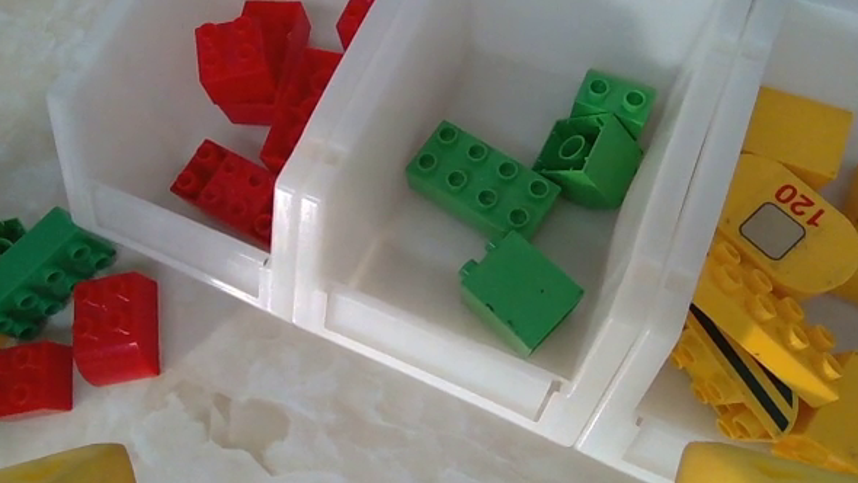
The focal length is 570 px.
Supposing the image were spun a quarter turn four times, would the green lego seen at (516, 290) lie to the right or left of the green two-by-four studded brick seen at (29, 282)?
A: right
B: left
A: right
If a robot asked for the item further left, in the camera's view, chose wrongly, which did it take, the green lego seen at (516, 290) or the yellow studded lego seen at (799, 133)?
A: the yellow studded lego
B: the green lego
A: the yellow studded lego
If the two vertical halves of the frame changed places, would the yellow studded lego seen at (799, 133) be found to the left of the centre line?
A: no
B: yes
B: yes
